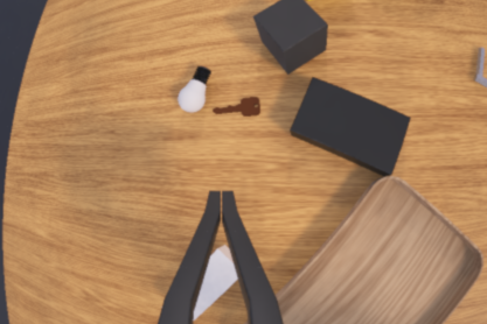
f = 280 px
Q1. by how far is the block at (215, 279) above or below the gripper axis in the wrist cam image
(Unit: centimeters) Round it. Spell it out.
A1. down eleven centimetres

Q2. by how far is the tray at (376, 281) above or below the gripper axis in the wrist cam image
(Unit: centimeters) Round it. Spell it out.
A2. down ten centimetres

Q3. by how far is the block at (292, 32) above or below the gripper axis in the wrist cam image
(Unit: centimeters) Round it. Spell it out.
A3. up nine centimetres

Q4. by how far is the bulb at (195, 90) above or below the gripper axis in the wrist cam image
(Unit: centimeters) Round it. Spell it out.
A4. up two centimetres

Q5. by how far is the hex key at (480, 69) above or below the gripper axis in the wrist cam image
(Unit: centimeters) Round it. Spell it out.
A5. up eight centimetres

